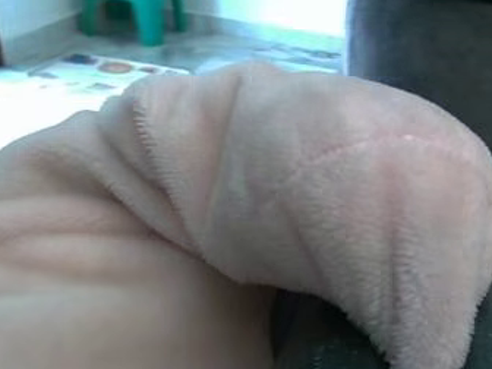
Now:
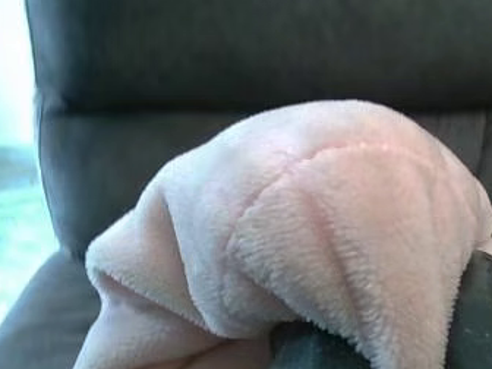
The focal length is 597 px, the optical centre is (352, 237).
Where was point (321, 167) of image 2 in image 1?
moved
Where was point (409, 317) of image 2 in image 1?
moved
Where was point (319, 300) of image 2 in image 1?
moved
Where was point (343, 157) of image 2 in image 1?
moved
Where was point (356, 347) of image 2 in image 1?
on the gripper
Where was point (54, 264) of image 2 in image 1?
hidden
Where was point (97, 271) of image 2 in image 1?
on the gripper
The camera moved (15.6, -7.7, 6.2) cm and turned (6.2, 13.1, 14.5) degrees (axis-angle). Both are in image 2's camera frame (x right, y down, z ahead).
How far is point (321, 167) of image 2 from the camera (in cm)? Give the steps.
In image 1: it moved, so can't triangulate
Estimated depth ≈ 6.6 cm
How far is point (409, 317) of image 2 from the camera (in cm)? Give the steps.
In image 1: it moved, so can't triangulate
Estimated depth ≈ 6.2 cm
